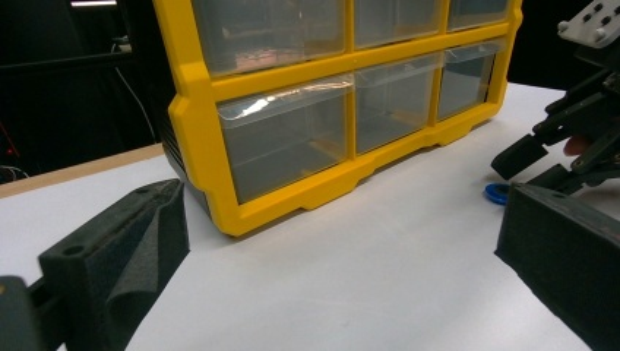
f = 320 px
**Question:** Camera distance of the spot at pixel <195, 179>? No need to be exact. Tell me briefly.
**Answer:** Somewhere near 0.21 m.

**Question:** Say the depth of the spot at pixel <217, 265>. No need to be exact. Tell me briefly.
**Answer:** That's 0.23 m.

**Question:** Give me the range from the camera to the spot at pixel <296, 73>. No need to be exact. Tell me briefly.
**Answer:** The camera is 0.23 m from the spot at pixel <296, 73>.

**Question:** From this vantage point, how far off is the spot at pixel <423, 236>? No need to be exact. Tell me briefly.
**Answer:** Looks like 0.24 m.

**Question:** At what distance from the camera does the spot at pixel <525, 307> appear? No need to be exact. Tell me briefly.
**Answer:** Maybe 0.18 m.

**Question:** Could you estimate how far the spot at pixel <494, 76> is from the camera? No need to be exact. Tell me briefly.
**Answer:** Close to 0.40 m.

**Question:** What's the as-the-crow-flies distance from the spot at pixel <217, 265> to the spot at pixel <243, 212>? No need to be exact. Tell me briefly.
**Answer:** Close to 0.04 m.

